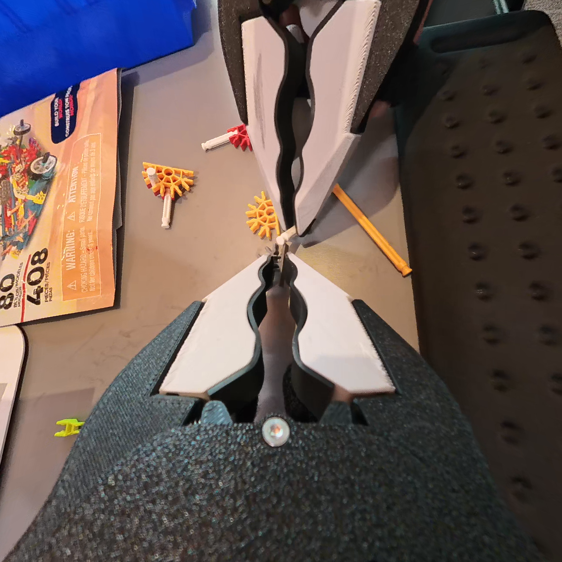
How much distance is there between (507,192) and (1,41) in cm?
42.2

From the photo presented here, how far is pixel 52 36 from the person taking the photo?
8.50 inches

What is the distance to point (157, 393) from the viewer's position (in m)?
0.063

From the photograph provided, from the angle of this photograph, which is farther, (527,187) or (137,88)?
(137,88)

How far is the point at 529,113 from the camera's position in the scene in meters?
0.139

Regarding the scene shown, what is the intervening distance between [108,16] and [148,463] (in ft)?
1.115

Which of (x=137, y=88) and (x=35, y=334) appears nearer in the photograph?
(x=35, y=334)

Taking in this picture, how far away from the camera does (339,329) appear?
0.269ft

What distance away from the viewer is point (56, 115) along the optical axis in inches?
9.19

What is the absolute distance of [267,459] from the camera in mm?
47

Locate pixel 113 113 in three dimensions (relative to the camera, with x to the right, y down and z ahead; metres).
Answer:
(-0.154, -0.154, 0.217)

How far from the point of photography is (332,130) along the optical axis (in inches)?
4.32

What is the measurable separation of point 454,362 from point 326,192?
0.111 m

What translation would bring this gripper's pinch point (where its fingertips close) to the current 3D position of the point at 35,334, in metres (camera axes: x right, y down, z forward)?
(-0.202, 0.060, 0.043)

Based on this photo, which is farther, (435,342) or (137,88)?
(137,88)

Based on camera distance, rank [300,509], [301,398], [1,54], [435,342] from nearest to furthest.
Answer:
[300,509] → [301,398] → [435,342] → [1,54]

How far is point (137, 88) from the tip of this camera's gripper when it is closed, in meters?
0.252

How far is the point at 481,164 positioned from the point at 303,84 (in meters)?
0.113

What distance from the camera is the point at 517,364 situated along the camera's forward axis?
0.365 feet

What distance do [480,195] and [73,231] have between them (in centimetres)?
28.8

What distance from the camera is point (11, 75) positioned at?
0.240 meters

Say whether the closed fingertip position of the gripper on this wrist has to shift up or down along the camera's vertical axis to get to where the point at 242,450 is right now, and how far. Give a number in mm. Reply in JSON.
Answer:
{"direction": "down", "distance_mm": 50}

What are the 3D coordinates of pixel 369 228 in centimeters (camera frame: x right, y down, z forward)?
(5.9, -3.5, 15.6)

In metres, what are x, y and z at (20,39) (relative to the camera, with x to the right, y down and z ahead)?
(-0.236, -0.219, 0.213)

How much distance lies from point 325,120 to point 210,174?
12.1cm

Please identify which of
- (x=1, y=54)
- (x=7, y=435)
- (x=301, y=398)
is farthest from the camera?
(x=1, y=54)

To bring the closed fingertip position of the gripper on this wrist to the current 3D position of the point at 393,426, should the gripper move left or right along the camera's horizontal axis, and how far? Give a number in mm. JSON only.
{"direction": "right", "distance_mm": 27}
